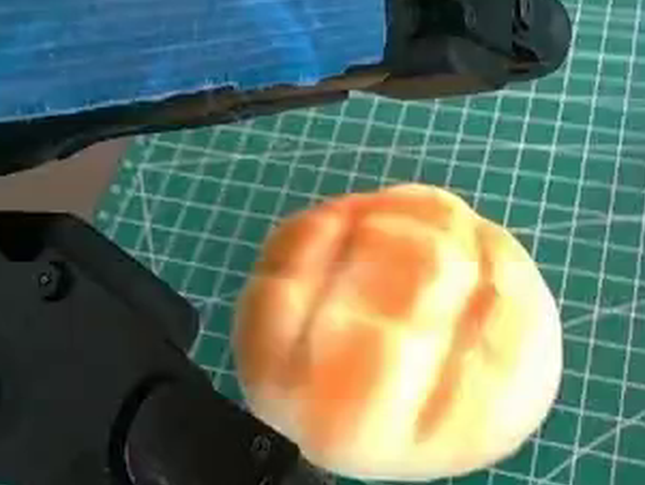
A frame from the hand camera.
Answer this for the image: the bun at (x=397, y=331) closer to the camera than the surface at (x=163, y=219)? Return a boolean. True
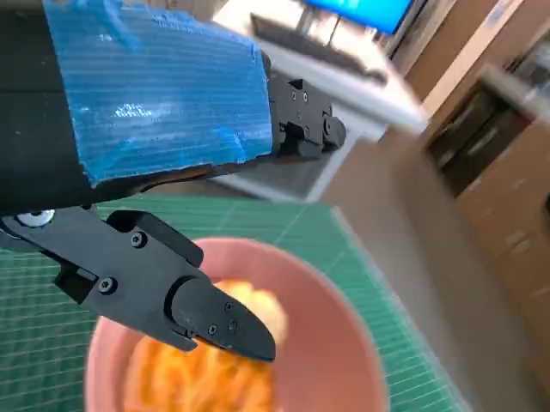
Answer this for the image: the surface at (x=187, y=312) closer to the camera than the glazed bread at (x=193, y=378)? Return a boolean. True
